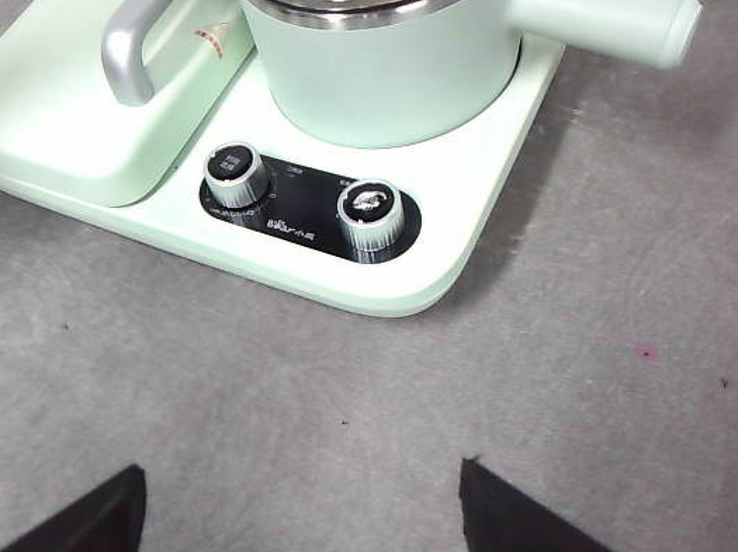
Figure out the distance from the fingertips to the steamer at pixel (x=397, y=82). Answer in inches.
10.2

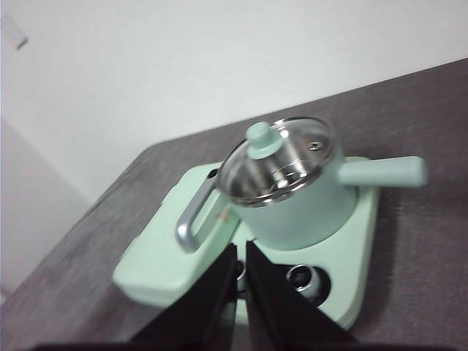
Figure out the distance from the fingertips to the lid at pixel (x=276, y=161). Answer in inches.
11.3

